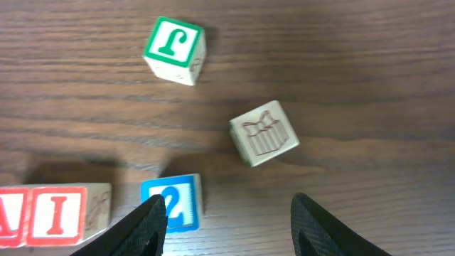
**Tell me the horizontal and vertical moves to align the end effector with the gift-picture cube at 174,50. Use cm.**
3.1 centimeters left; 5.5 centimeters up

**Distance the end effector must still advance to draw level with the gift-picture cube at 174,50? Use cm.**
about 7.5 centimeters

